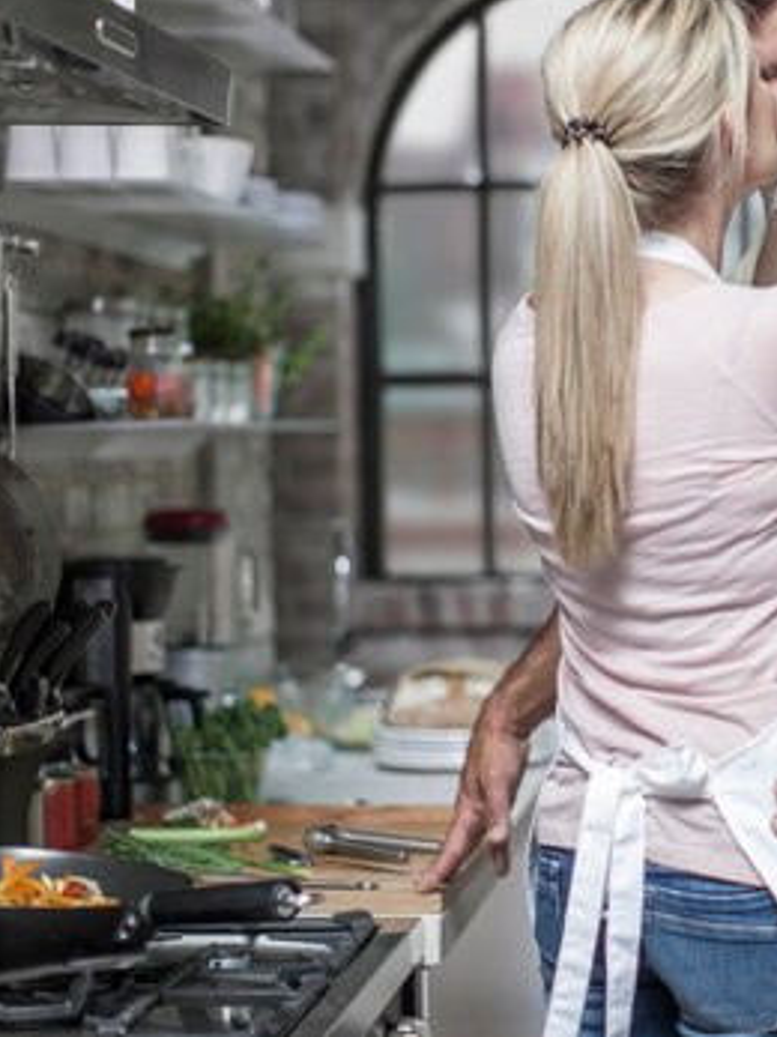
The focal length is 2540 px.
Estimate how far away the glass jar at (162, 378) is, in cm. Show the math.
Edges: (158, 326), (158, 418)
True size ≈ 15.1 cm
Size in pixels = 418 − 326 = 92 px
Distance from the camera = focal length × true size / size in pixels = 2540 × 15.1 / 92 = 416.9 cm
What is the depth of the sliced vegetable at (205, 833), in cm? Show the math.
Edges: (129, 837), (267, 829)
True size ≈ 18.3 cm
Size in pixels = √((267 − 129)² + (837 − 829)²) = 138 px
Distance from the camera = focal length × true size / size in pixels = 2540 × 18.3 / 138 = 336.8 cm
